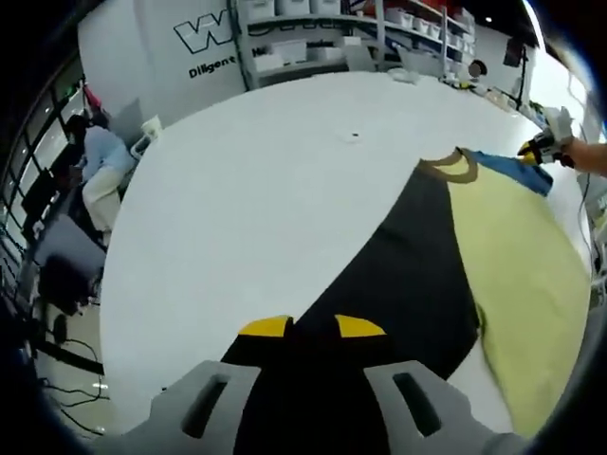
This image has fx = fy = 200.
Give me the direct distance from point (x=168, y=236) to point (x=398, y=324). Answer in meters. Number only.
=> 0.276
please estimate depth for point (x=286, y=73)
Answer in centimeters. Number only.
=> 177.2
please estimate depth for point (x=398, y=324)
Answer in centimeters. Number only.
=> 13.2
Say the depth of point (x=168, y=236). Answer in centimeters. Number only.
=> 21.9
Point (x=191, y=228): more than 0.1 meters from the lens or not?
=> yes
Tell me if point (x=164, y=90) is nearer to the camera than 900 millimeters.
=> no
